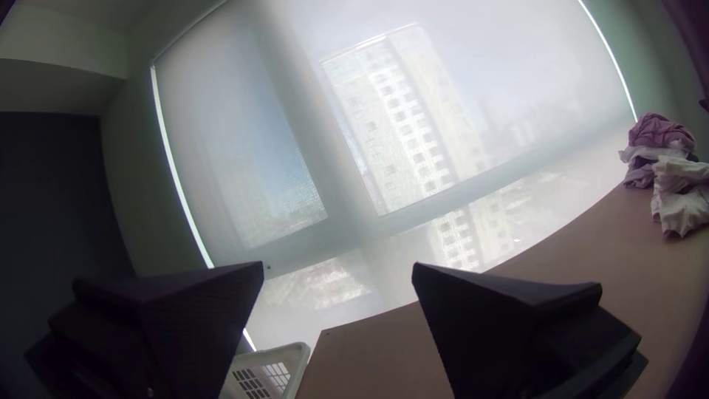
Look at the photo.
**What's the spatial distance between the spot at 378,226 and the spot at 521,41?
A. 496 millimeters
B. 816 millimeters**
B

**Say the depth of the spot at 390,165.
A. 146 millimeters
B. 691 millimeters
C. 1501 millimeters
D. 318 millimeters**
B

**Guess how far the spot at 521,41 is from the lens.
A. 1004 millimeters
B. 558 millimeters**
B

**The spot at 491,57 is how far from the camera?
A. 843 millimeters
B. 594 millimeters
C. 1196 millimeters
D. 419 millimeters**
B

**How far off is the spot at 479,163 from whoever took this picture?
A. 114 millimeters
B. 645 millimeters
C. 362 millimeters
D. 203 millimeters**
B

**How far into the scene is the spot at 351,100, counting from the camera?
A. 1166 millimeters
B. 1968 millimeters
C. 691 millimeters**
C

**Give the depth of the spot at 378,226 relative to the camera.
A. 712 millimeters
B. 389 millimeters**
A

